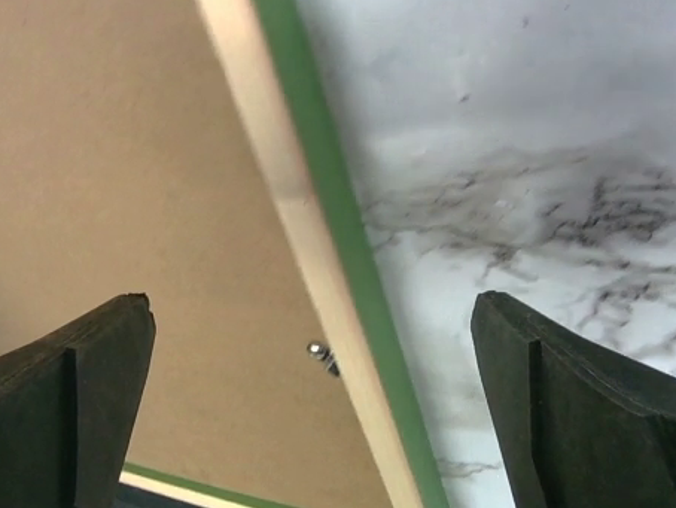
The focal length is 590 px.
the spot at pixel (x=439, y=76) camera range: 14.6 cm
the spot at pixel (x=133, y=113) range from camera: 19.6 cm
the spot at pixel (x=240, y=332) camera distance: 24.2 cm
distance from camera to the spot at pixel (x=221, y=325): 24.5 cm
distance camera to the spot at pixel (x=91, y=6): 17.6 cm
